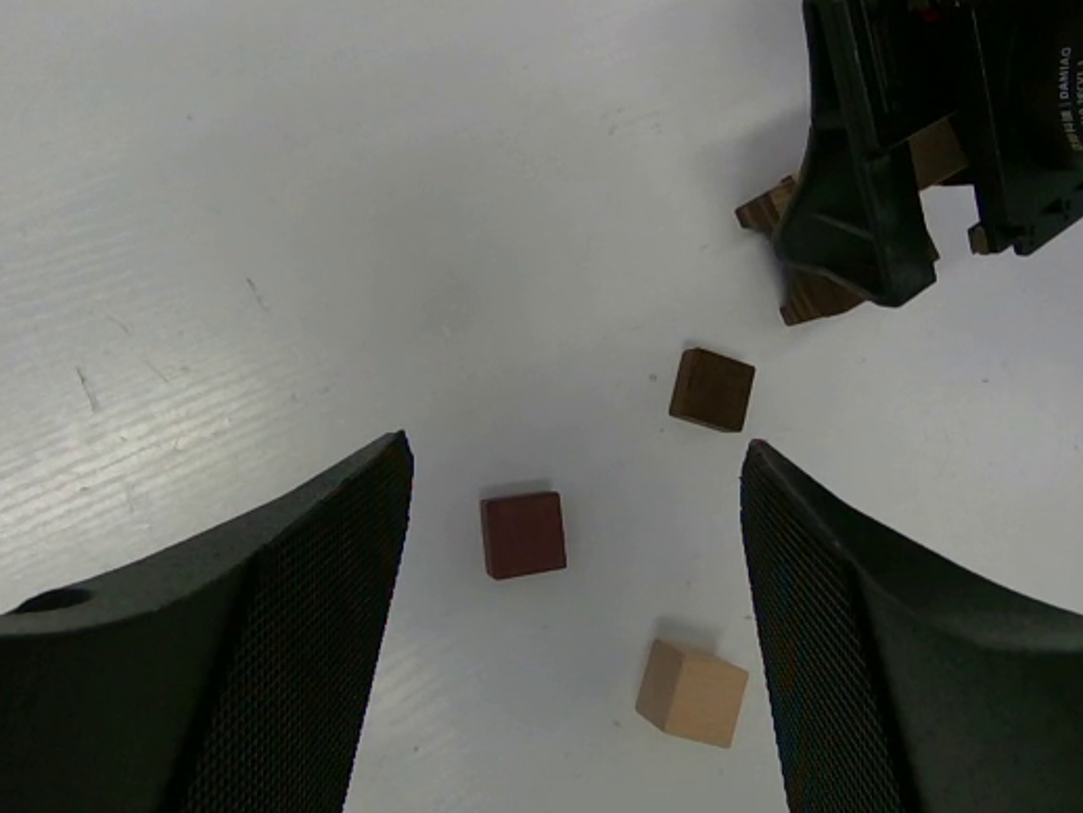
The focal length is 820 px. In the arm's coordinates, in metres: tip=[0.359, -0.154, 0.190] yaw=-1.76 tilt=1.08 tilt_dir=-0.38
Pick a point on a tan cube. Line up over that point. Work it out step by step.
Tan cube: pixel (693, 692)
Where the gripper would land: (438, 471)
Offset right in the picture ≈ 0.096 m
Offset up in the picture ≈ -0.083 m
Picture right, in the arm's axes = (cos(yaw), sin(yaw)) = (cos(-1.76), sin(-1.76)) = (-0.188, -0.982)
Picture up, in the arm's axes = (-sin(yaw), cos(yaw)) = (0.982, -0.188)
Move = offset right * picture right + offset up * picture up = 0.096 * (-0.188, -0.982) + (-0.083) * (0.982, -0.188) = (-0.100, -0.079) m
Target = tip + move = (0.359, -0.154) + (-0.100, -0.079) = (0.259, -0.233) m
Distance to move = sqrt((-0.100)^2 + (-0.079)^2) = 0.127 m
Lined up already (within 0.02 m)? 0.127 >= 0.02, so no
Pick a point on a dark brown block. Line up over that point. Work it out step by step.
Dark brown block: pixel (519, 525)
Where the gripper would land: (438, 471)
Offset right in the picture ≈ 0.030 m
Offset up in the picture ≈ -0.021 m
Picture right, in the arm's axes = (cos(yaw), sin(yaw)) = (cos(-1.76), sin(-1.76)) = (-0.188, -0.982)
Picture up, in the arm's axes = (-sin(yaw), cos(yaw)) = (0.982, -0.188)
Move = offset right * picture right + offset up * picture up = 0.030 * (-0.188, -0.982) + (-0.021) * (0.982, -0.188) = (-0.026, -0.026) m
Target = tip + move = (0.359, -0.154) + (-0.026, -0.026) = (0.333, -0.180) m
Distance to move = sqrt((-0.026)^2 + (-0.026)^2) = 0.037 m
Lined up already (within 0.02 m)? 0.037 >= 0.02, so no
